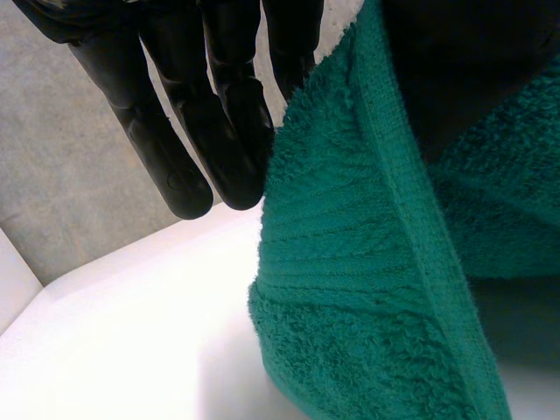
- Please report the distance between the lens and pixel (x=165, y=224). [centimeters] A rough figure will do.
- 69 centimeters
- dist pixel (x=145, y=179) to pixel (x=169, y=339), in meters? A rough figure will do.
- 0.42 meters
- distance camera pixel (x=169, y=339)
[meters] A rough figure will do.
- 0.32 meters
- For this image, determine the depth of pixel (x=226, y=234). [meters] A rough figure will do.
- 0.53 meters
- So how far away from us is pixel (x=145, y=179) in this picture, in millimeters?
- 664 millimeters
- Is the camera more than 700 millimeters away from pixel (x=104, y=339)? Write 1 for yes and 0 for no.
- 0
